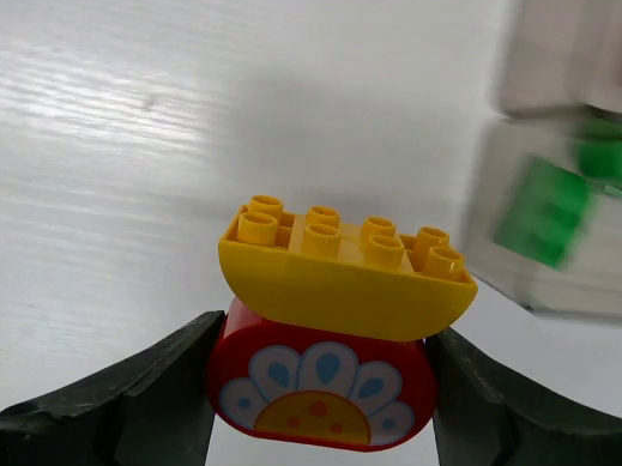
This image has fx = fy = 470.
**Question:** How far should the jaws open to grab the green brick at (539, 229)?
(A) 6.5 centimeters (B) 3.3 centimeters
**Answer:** B

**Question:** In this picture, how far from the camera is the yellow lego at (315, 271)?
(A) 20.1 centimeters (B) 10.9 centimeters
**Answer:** B

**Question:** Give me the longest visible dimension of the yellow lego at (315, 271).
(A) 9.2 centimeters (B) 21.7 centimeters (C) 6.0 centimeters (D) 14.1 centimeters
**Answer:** C

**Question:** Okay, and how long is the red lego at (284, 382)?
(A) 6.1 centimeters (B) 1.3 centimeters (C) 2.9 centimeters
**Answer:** A

